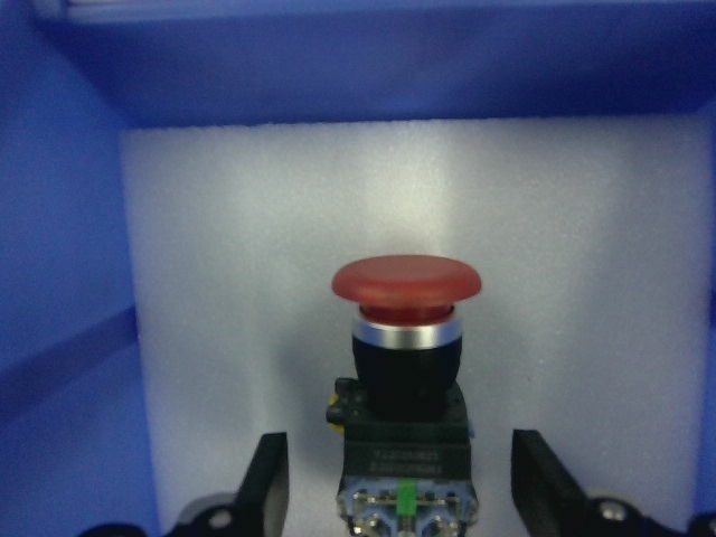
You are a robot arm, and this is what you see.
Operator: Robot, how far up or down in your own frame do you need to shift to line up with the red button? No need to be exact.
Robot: Up: 55 millimeters.
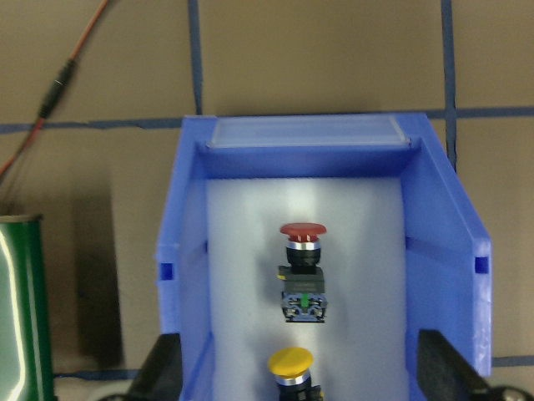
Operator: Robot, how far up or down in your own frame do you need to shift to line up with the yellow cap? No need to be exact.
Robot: Down: 92 millimeters.
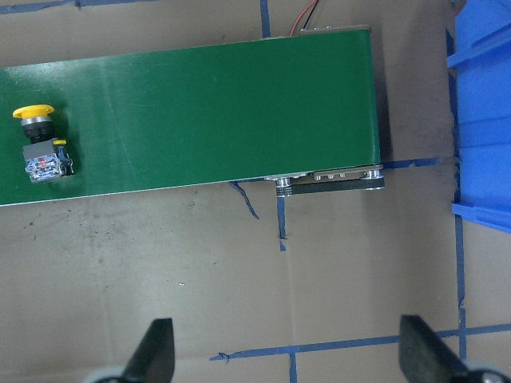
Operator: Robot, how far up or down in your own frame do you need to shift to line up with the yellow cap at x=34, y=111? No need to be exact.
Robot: Up: 117 millimeters.
